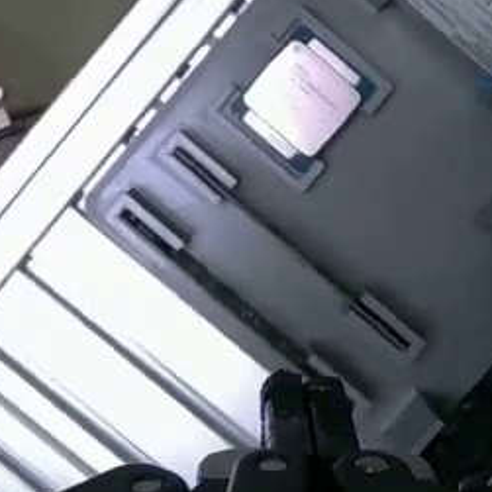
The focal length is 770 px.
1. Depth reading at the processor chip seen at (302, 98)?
0.345 metres
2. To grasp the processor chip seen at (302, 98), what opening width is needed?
0.048 metres
